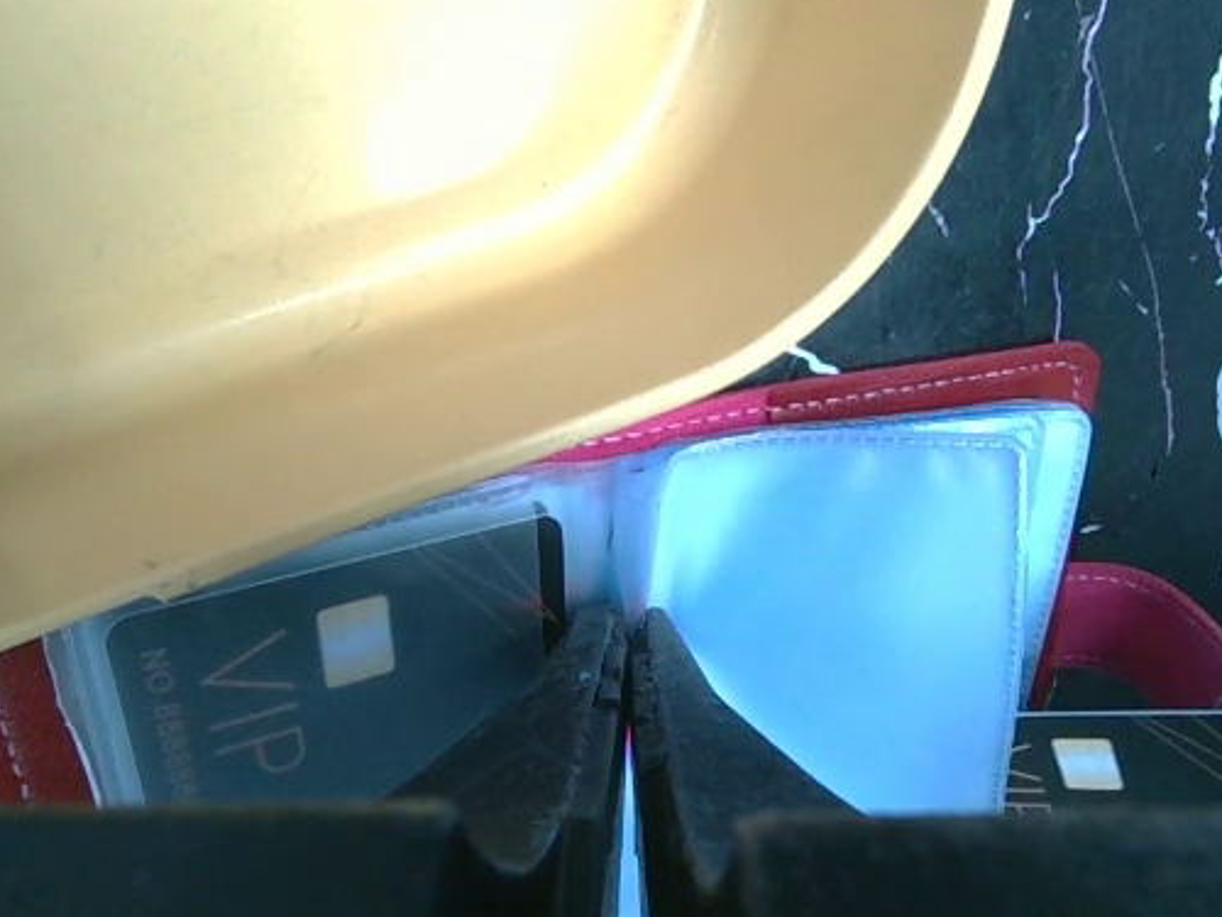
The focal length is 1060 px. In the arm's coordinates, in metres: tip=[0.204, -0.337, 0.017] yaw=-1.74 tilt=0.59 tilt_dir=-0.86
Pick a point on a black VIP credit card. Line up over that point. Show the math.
Black VIP credit card: at (282, 676)
Spot straight below the gripper: (623, 627)
Error right in the image ≈ -0.046 m
Error up in the image ≈ 0.008 m, after correcting for the viewing angle (in raw pixels, the point is below the landing spot)
Image right, in the arm's axes = (cos(yaw), sin(yaw)) = (cos(-1.74), sin(-1.74)) = (-0.168, -0.986)
Image up, in the arm's axes = (-sin(yaw), cos(yaw)) = (0.986, -0.168)
Move = error right × image right + error up × image up = -0.046 × (-0.168, -0.986) + 0.008 × (0.986, -0.168) = (0.016, 0.044) m
Target = tip + move = (0.204, -0.337) + (0.016, 0.044) = (0.220, -0.293) m
Distance to move = √(0.016² + 0.044²) = 0.047 m
Already lined up (within 0.02 m)? 0.047 ≥ 0.02, so no
